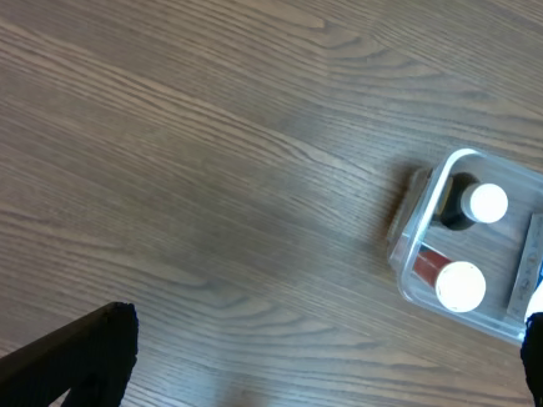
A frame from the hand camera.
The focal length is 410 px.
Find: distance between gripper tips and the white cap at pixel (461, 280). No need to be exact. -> About 20 centimetres
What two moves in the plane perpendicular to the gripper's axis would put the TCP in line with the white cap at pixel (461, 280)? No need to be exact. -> Right: 9 centimetres, down: 11 centimetres
